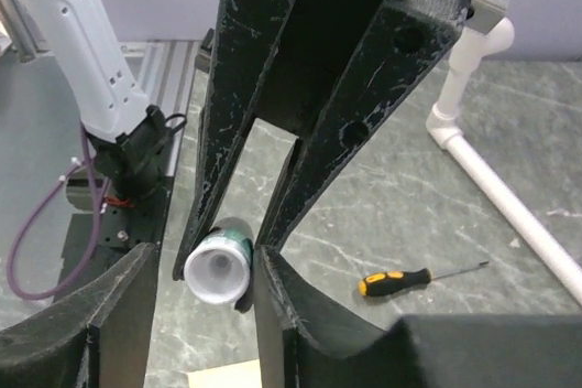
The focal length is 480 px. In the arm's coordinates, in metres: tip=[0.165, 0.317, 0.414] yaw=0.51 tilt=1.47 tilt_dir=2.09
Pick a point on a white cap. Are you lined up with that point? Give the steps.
White cap: at (217, 269)
Where the gripper would land, going straight down: (205, 256)
Gap right in the picture ≈ 0.003 m
Gap up in the picture ≈ -0.004 m
Picture right, in the arm's axes = (cos(yaw), sin(yaw)) = (cos(0.51), sin(0.51)) = (0.873, 0.488)
Picture up, in the arm's axes = (-sin(yaw), cos(yaw)) = (-0.488, 0.873)
Move = gap right × picture right + gap up × picture up = 0.003 × (0.873, 0.488) + (-0.004) × (-0.488, 0.873) = (0.005, -0.002) m
Target = tip + move = (0.165, 0.317) + (0.005, -0.002) = (0.170, 0.315) m
Length of the move = √(0.005² + (-0.002)²) = 0.005 m
Lined up (within 0.02 m)? 0.005 < 0.02, so yes
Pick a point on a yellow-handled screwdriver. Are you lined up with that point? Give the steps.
Yellow-handled screwdriver: at (385, 283)
Where the gripper would land, going straight down: (205, 256)
Gap right in the picture ≈ 0.163 m
Gap up in the picture ≈ 0.154 m (as if seen from straight overhead; perspective puts the point's pixel below the landing spot)
Picture right, in the arm's axes = (cos(yaw), sin(yaw)) = (cos(0.51), sin(0.51)) = (0.873, 0.488)
Picture up, in the arm's axes = (-sin(yaw), cos(yaw)) = (-0.488, 0.873)
Move = gap right × picture right + gap up × picture up = 0.163 × (0.873, 0.488) + 0.154 × (-0.488, 0.873) = (0.067, 0.214) m
Target = tip + move = (0.165, 0.317) + (0.067, 0.214) = (0.232, 0.531) m
Length of the move = √(0.067² + 0.214²) = 0.224 m
Lined up (within 0.02 m)? 0.224 ≥ 0.02, so no
